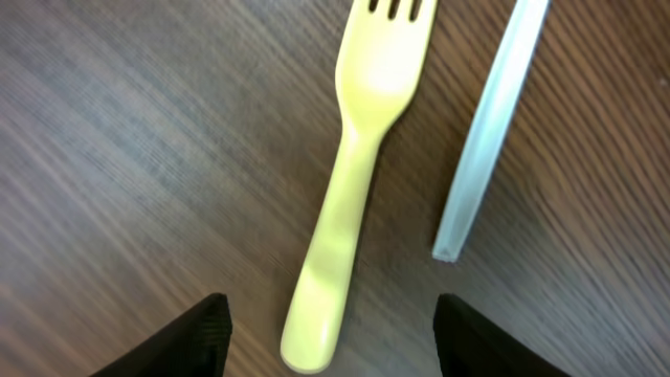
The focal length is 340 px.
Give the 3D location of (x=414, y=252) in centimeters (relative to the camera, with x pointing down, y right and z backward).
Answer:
(2.4, 2.9, -12.8)

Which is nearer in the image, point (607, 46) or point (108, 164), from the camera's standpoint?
point (607, 46)

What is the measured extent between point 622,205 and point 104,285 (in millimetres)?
203

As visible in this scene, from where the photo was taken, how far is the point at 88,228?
0.14m

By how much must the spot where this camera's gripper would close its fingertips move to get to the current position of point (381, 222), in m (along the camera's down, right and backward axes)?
(-0.022, 0.018, -0.030)

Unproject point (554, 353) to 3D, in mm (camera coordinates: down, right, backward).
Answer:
(66, 89, -136)

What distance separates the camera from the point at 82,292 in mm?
147

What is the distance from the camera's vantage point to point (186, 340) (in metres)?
0.07

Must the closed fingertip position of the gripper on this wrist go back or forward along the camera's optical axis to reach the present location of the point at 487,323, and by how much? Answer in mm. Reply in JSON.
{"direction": "back", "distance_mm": 21}

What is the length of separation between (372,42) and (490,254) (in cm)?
8.6

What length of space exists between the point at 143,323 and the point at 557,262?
17.1 centimetres

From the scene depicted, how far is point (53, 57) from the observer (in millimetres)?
116

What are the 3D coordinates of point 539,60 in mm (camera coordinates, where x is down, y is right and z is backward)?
(-40, 63, -104)

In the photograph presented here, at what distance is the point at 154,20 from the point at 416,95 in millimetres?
89

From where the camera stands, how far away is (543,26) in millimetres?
101

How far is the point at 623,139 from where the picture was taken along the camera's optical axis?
0.358 ft

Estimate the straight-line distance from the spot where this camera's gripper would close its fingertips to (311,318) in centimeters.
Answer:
4.2

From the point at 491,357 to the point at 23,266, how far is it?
0.600 feet

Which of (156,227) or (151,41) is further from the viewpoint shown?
(156,227)

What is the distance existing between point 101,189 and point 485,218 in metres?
0.14

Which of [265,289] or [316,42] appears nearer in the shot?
[316,42]

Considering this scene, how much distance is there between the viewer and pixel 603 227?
118 millimetres

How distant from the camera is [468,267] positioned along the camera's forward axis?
0.418 feet

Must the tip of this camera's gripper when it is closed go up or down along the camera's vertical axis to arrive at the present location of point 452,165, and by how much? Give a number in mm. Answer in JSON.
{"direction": "up", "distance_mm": 42}

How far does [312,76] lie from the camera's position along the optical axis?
0.11 metres
